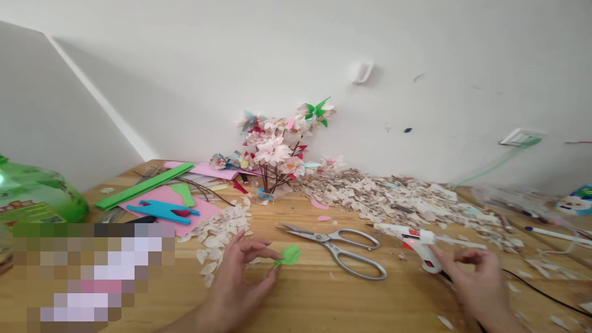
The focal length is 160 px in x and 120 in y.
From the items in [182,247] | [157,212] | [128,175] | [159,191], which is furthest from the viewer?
[128,175]

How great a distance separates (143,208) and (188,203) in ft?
0.295

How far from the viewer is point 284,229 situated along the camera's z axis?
0.355m

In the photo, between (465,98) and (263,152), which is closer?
(263,152)

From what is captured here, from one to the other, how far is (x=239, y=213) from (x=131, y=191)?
0.956ft

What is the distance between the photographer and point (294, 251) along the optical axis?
0.247 m

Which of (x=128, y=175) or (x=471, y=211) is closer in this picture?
(x=128, y=175)

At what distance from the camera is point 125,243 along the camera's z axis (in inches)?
11.47

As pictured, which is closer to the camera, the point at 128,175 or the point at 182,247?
the point at 182,247

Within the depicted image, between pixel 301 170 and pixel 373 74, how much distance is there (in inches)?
15.36

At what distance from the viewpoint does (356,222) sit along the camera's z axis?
42.7 centimetres

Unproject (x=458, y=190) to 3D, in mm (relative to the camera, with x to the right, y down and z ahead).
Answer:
(659, 130, 730)

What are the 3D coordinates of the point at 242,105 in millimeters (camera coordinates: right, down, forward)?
(-191, -289, 554)

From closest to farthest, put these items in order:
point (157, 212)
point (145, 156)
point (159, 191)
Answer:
point (157, 212) < point (159, 191) < point (145, 156)

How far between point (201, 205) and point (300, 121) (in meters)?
0.382

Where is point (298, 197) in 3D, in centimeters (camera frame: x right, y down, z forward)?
(0.7, 12.5, 48.0)

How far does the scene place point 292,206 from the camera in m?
0.441

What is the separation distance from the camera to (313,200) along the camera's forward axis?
0.478 metres

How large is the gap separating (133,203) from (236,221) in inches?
9.84

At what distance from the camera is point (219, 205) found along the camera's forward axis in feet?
1.268

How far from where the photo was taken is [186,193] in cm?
39.6

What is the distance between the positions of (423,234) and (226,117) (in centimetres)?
67.8

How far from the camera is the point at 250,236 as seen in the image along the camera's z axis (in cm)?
32.8
